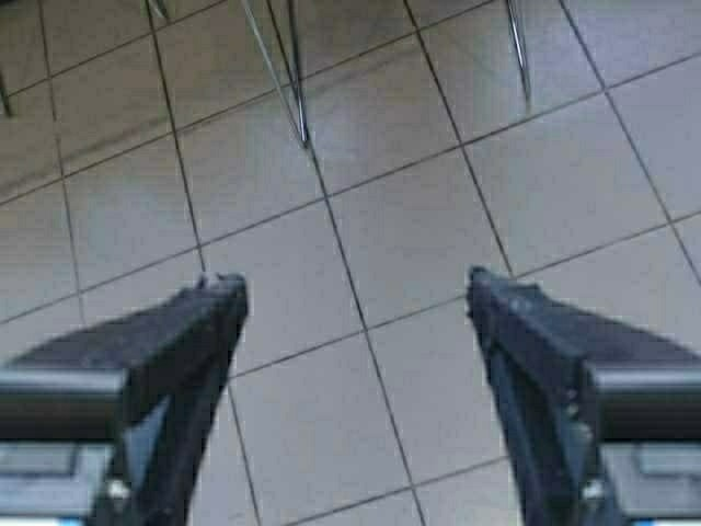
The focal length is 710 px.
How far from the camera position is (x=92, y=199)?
4.965 feet

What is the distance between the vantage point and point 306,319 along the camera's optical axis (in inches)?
52.45

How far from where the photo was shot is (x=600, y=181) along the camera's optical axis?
1.242m

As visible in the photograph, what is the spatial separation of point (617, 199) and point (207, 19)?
95.8cm

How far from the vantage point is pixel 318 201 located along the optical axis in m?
1.412

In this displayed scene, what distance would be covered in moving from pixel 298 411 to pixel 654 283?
0.651 meters

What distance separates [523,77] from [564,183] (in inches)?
9.29

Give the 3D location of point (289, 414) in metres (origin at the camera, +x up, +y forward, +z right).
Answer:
(-0.309, 1.267, -0.169)

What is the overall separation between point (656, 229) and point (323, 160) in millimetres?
636

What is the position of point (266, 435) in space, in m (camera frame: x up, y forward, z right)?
(-0.346, 1.264, -0.210)

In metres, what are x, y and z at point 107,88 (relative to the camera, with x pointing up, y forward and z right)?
(0.340, 1.548, -0.607)

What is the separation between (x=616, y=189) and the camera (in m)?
1.233

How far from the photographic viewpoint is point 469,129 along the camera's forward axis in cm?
133.9

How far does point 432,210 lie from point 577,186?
26.7cm

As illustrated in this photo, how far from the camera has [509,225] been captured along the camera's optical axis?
4.126 ft

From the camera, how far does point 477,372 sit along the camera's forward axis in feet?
3.958

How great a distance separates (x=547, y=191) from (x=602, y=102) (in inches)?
7.89

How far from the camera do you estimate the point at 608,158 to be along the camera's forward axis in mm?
1252
